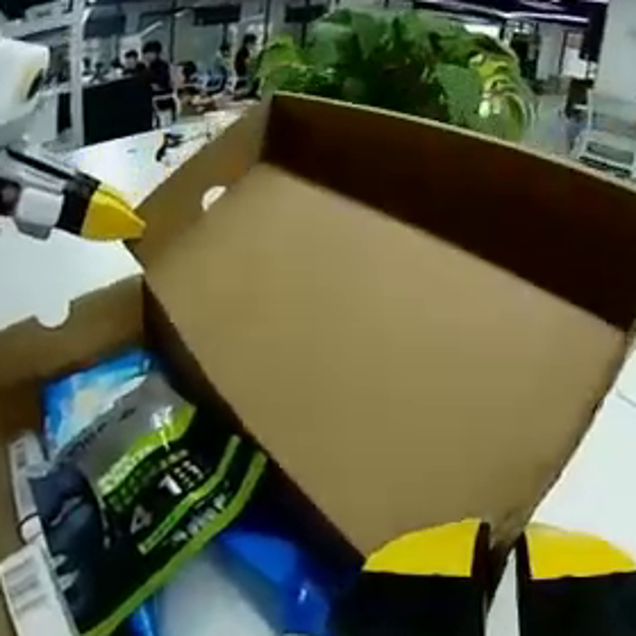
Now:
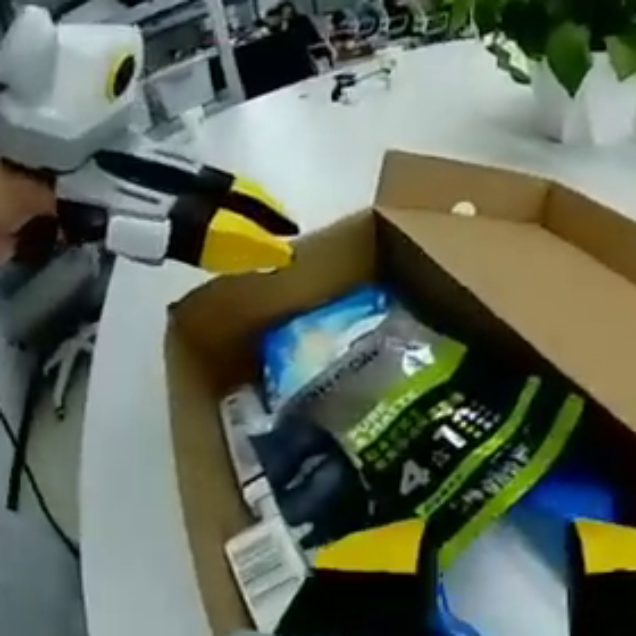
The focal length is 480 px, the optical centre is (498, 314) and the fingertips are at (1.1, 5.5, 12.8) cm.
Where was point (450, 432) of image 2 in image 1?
[171, 482]
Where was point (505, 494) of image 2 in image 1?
[201, 535]
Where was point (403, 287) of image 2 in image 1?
[161, 353]
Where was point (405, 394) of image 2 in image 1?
[144, 447]
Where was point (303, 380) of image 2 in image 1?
[74, 431]
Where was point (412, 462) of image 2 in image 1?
[141, 506]
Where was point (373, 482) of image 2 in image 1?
[111, 522]
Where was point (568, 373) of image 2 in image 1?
[253, 432]
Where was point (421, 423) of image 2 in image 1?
[151, 473]
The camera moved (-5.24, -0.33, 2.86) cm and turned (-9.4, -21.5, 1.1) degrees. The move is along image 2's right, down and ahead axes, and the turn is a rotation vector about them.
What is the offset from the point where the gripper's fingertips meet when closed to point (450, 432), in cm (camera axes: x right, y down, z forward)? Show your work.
In image 1: (171, 482)
Lens distortion: too large to triangulate
Depth ≈ 19.3 cm
Right of the camera ≈ -2.0 cm
Down from the camera ≈ 4.9 cm
From the fingertips = (right, down, depth) − fingertips = (-2.0, 4.9, 19.3) − (1.1, 5.5, 12.8) = (-3.1, -0.6, 6.5) cm
Is that point where the fingertips would close? no
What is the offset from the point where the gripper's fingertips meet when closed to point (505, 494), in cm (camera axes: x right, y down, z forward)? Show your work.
In image 1: (201, 535)
Lens distortion: too large to triangulate
Depth ≈ 16.0 cm
Right of the camera ≈ 0.2 cm
Down from the camera ≈ 6.3 cm
From the fingertips = (right, down, depth) − fingertips = (0.2, 6.3, 16.0) − (1.1, 5.5, 12.8) = (-0.9, 0.8, 3.2) cm
Is that point where the fingertips would close? no
